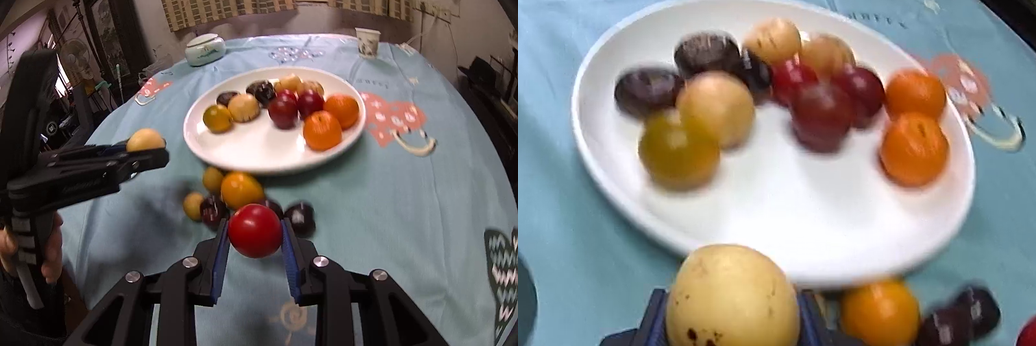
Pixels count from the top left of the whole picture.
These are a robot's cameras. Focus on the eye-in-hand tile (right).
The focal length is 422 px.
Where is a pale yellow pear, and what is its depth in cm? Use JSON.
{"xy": [732, 313], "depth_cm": 9.4}
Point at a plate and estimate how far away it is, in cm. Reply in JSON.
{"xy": [786, 230], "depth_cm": 22.0}
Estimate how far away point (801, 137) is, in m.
0.252
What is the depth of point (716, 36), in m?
0.279
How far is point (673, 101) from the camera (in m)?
0.244
